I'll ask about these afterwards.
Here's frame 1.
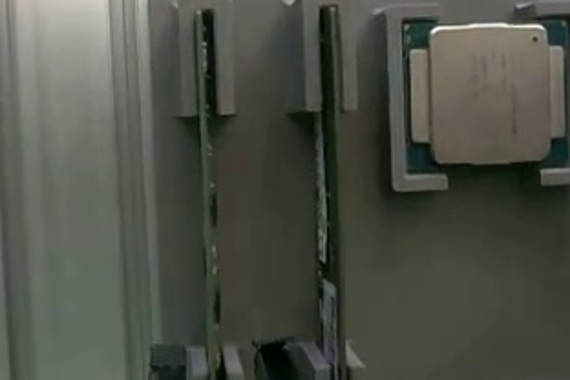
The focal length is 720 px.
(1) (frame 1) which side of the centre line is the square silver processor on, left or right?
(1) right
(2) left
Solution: 1
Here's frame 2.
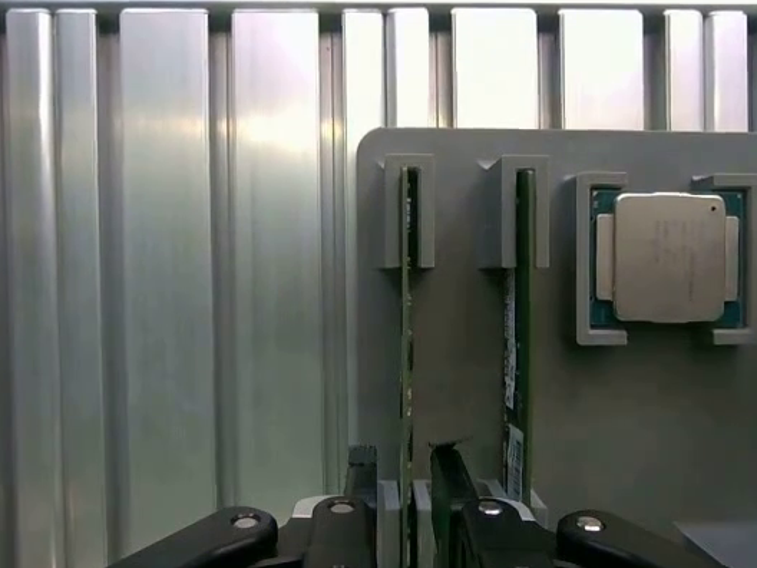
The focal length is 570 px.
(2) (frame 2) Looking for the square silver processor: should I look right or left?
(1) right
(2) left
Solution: 1
